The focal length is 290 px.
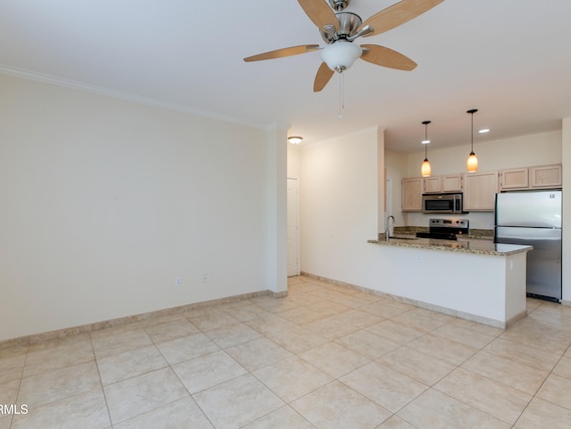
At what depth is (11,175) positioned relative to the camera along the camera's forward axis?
290 cm

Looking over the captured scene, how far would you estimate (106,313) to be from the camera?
344cm

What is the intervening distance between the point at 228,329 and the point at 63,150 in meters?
2.75

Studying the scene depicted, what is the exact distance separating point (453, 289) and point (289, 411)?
10.00 feet

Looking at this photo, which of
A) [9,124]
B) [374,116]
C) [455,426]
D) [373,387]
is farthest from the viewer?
[374,116]

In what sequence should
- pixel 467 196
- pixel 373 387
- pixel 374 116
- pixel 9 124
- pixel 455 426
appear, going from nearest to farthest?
pixel 455 426 < pixel 373 387 < pixel 9 124 < pixel 374 116 < pixel 467 196

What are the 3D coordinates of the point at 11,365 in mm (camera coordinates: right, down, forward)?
(-2490, 1368, 2584)

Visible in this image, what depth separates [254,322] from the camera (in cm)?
371

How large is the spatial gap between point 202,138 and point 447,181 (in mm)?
5001

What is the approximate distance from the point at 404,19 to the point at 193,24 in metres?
1.53

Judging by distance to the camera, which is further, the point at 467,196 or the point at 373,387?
the point at 467,196

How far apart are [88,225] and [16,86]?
1565 mm

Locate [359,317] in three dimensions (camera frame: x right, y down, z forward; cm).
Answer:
(98, 137, 389)

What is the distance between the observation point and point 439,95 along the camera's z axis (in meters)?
3.58

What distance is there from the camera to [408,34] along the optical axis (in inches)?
93.0

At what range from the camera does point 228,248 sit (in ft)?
14.6

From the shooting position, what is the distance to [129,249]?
3595 mm

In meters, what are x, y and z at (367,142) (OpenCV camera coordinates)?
(1.40, -1.23, 5.03)

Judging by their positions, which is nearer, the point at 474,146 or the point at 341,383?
the point at 341,383

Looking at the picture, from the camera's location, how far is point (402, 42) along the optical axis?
2478mm

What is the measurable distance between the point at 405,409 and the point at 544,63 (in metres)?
3.29

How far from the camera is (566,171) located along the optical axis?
4.44m
